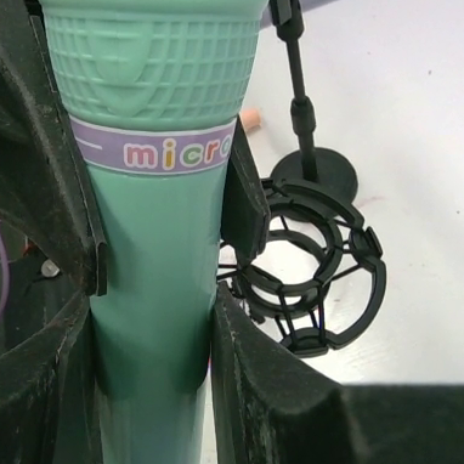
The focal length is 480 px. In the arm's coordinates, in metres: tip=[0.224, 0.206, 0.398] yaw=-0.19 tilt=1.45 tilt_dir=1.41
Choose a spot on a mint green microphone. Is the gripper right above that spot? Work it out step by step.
Mint green microphone: at (153, 20)
Spot straight below the gripper: (157, 297)
Error right in the image ≈ 0.026 m
Error up in the image ≈ 0.011 m
Image right, in the arm's axes = (cos(yaw), sin(yaw)) = (cos(-0.19), sin(-0.19)) = (0.982, -0.189)
Image up, in the arm's axes = (-sin(yaw), cos(yaw)) = (0.189, 0.982)
Move = error right × image right + error up × image up = 0.026 × (0.982, -0.189) + 0.011 × (0.189, 0.982) = (0.028, 0.006) m
Goal = tip + move = (0.224, 0.206) + (0.028, 0.006) = (0.252, 0.212) m
Distance to move = √(0.028² + 0.006²) = 0.029 m
Lined up (within 0.02 m)? 0.029 ≥ 0.02, so no
